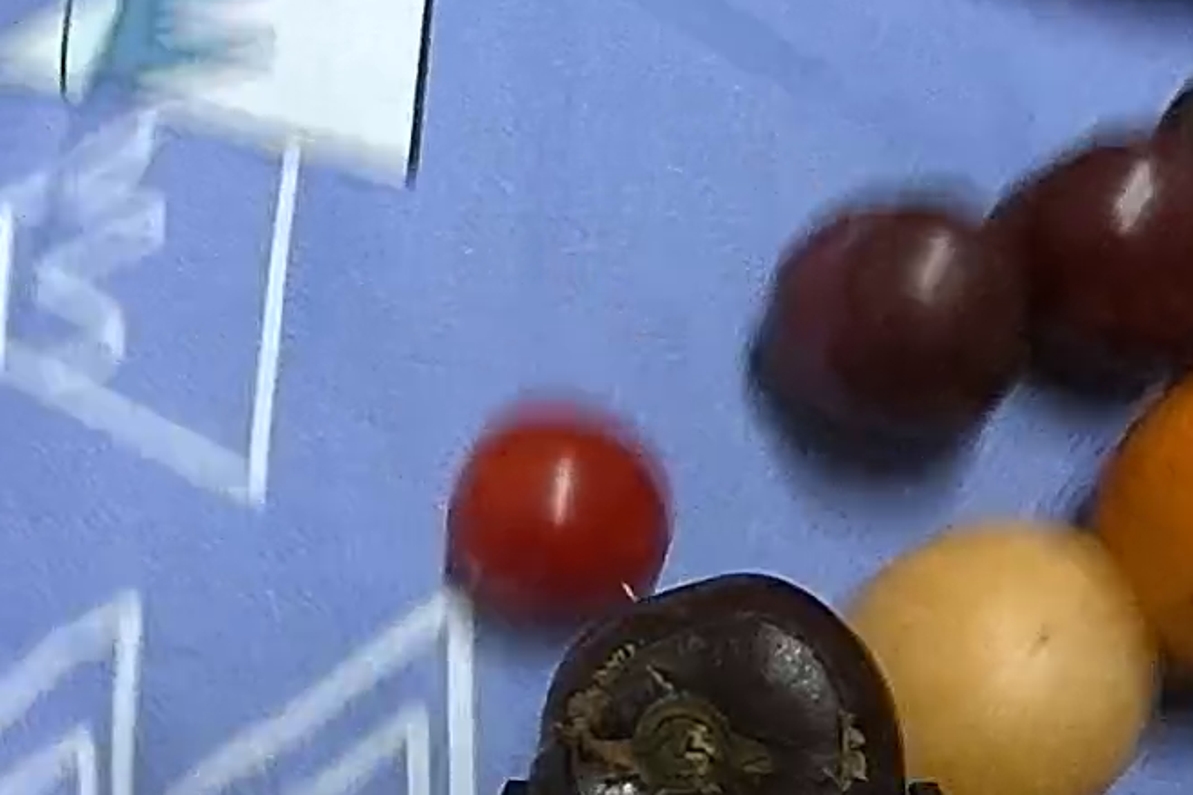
Q1. Turn the image upside down: which of the red cherry tomato at (554, 504) or the tan round fruit at (1007, 643) would now appear higher?
A1. The tan round fruit

Q2. After swapping the positions of the dark brown fruit at (715, 783) and the tan round fruit at (1007, 643) in an editor, which side of the tan round fruit at (1007, 643) is the dark brown fruit at (715, 783) on, right or left?
A2. Right

Q3. Splitting the image with a vertical line between the tan round fruit at (1007, 643) and the red cherry tomato at (554, 504), is the red cherry tomato at (554, 504) in the right or left part?
A3. Left

Q4. If each object's y is its pixel distance from the top edge of the image, which is farther from zero, the red cherry tomato at (554, 504) or the dark brown fruit at (715, 783)?
A4. The dark brown fruit

